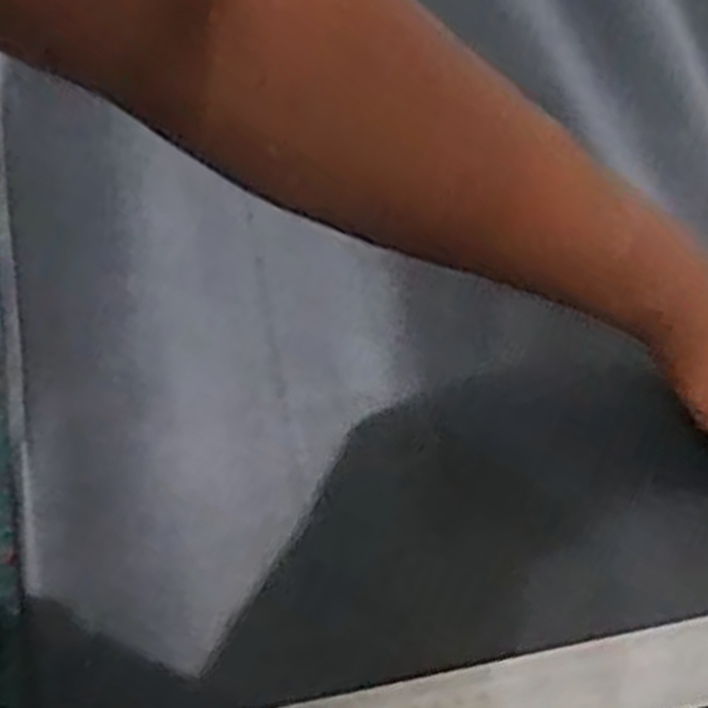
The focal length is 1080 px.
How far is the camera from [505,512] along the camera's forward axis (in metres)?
0.49

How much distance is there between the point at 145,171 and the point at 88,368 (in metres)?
0.12

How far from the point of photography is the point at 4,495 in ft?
1.75

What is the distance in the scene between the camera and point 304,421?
20.83 inches

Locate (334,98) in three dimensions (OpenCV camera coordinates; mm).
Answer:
(-5, -86, 401)

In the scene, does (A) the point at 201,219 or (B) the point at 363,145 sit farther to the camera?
(A) the point at 201,219

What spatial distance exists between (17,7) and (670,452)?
1.023 ft

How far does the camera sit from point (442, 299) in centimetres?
54.6

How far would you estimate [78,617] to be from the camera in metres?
0.49

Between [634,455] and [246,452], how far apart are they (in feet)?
0.60

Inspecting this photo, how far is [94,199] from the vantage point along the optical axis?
0.61 meters

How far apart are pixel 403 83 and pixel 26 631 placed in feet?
0.94

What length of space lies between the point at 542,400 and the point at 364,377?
0.285 ft

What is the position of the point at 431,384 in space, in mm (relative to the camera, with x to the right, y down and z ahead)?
(38, 16, 526)

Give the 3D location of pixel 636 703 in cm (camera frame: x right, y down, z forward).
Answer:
(11.6, 14.4, 42.4)

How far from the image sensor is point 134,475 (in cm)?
52.3

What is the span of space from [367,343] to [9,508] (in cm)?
18.5

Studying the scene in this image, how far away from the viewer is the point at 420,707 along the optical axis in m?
0.44

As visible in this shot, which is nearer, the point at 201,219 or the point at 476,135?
the point at 476,135

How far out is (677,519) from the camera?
47.3 cm

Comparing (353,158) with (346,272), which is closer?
(353,158)
